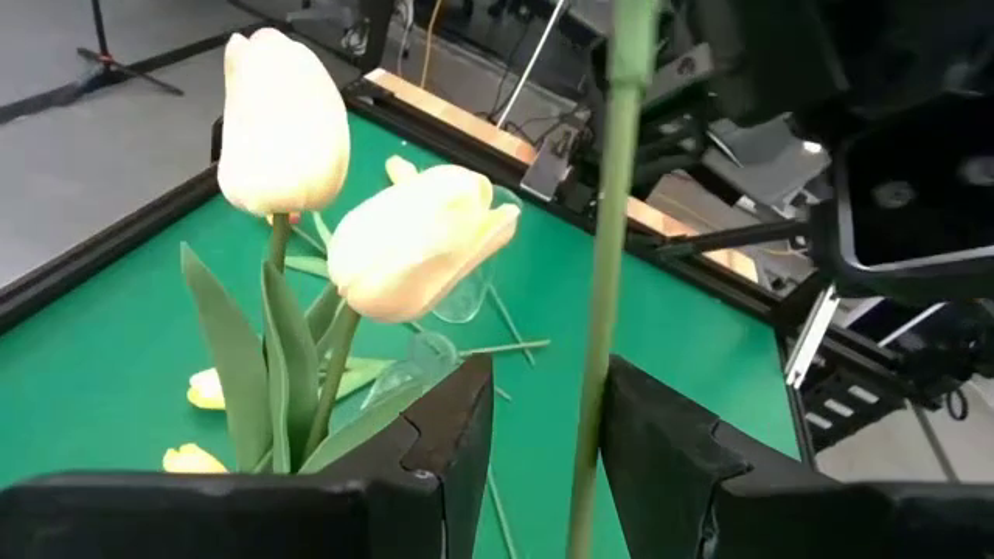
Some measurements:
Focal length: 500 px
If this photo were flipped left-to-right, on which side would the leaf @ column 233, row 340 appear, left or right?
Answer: right
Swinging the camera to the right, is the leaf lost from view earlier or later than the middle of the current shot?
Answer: earlier
